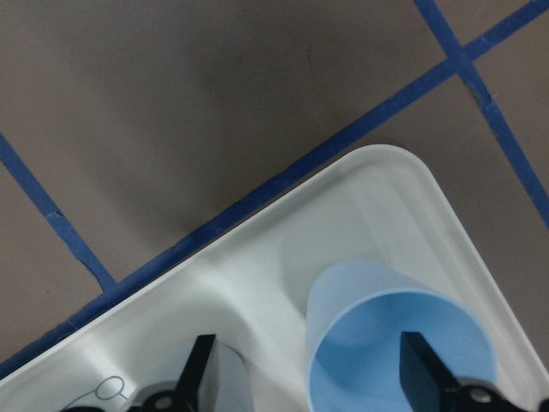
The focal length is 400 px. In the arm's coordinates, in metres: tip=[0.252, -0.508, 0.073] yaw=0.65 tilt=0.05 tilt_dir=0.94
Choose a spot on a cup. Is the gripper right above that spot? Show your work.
Cup: pixel (364, 343)
Where the gripper would land: (307, 350)
Offset right in the picture ~ 0.041 m
Offset up in the picture ~ -0.030 m
Picture right, in the arm's axes = (cos(yaw), sin(yaw)) = (cos(0.65), sin(0.65)) = (0.796, 0.605)
Picture up, in the arm's axes = (-sin(yaw), cos(yaw)) = (-0.605, 0.796)
Move = offset right * picture right + offset up * picture up = 0.041 * (0.796, 0.605) + (-0.030) * (-0.605, 0.796) = (0.051, 0.001) m
Goal = tip + move = (0.252, -0.508) + (0.051, 0.001) = (0.303, -0.507) m
Distance to move = sqrt(0.051**2 + 0.001**2) = 0.051 m
Lined up (within 0.02 m)? 0.051 >= 0.02, so no
